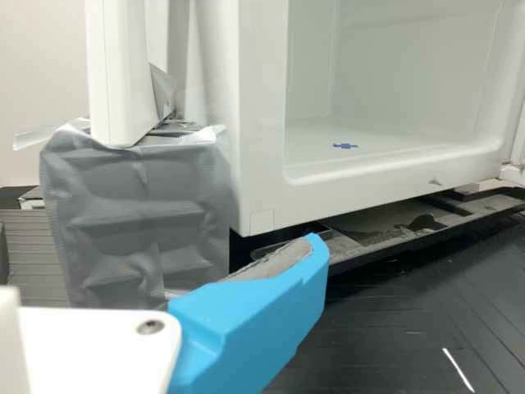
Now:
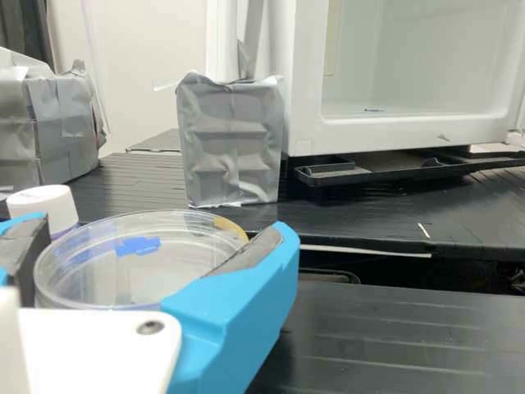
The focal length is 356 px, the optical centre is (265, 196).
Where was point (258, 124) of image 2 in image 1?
[190, 203]
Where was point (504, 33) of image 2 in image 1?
[493, 46]
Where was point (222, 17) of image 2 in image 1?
[113, 35]
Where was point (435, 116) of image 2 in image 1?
[424, 156]
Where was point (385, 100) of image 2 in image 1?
[347, 119]
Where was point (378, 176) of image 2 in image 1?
[370, 258]
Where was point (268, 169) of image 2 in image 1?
[211, 265]
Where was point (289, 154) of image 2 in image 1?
[242, 234]
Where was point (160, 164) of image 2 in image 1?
hidden
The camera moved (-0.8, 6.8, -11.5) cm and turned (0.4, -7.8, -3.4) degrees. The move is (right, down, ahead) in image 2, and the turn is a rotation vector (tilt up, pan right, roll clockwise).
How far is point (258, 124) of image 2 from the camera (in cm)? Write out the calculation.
In image 1: (190, 203)
Lens distortion: small
Without the rotation = (190, 203) rotated by (-0.4, 7.8, 3.4) degrees = (239, 202)
Disparity in y = 202 - 124 = 78 px
Pixels from centre = 202 - 196 = 6 px
Depth = (focal length * move down - pixels from centre * move ahead) / disparity = (356 * 6.8 - 6 * (-11.5)) / 78 = (2420.8 - (-69)) / 78 = 2489.8 / 78 = 31.9 cm
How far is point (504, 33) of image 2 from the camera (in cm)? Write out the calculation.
In image 1: (493, 46)
Lens distortion: small
Without the rotation = (493, 46) rotated by (-0.4, 7.8, 3.4) degrees = (577, 50)
Disparity in x = 577 - 504 = 73 px
Pixels from centre = 577 - 265 = 312 px
Depth = (focal length * move right - pixels from centre * move ahead) / disparity = (356 * (-0.8) - 312 * (-11.5)) / 73 = (-284.8 - (-3588)) / 73 = 3303.2 / 73 = 45.2 cm
